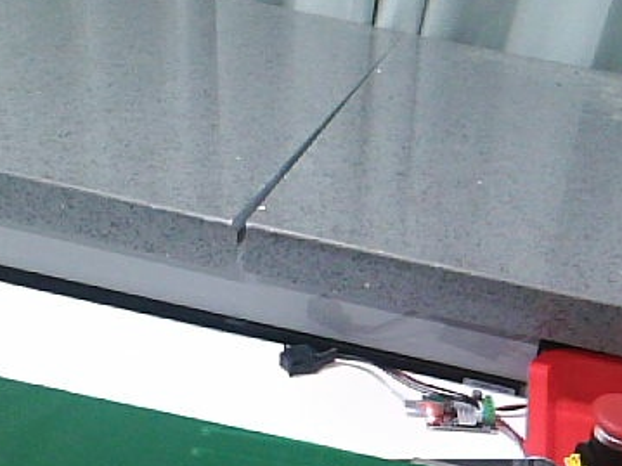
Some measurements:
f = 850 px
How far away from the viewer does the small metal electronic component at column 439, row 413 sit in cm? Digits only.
58
